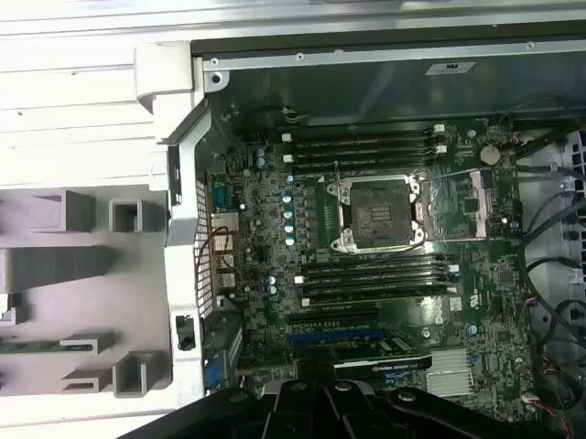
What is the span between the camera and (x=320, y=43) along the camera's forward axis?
0.695 ft

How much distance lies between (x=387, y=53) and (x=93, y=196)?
1.021 ft

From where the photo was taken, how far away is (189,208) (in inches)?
8.73

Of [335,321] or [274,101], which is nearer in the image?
[274,101]

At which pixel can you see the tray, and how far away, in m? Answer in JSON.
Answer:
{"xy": [83, 275], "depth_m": 0.328}

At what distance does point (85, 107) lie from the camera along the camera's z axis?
0.377m

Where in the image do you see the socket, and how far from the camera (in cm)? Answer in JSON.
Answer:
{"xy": [377, 213], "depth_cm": 35.8}

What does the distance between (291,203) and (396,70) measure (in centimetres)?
15.8

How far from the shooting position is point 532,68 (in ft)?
0.824

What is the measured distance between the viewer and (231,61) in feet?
0.693

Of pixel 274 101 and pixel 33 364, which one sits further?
pixel 33 364

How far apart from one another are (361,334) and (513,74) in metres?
0.252

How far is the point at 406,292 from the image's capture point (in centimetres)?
35.6

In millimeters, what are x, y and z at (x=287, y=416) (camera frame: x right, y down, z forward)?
(-1, 50, 94)

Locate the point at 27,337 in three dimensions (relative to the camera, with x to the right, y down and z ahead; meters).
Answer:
(-0.266, 0.114, 0.361)

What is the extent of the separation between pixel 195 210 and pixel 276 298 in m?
0.163

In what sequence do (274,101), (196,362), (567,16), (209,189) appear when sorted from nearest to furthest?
(196,362)
(274,101)
(209,189)
(567,16)

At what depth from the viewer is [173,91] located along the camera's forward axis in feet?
0.688

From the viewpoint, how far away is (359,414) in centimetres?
9.6
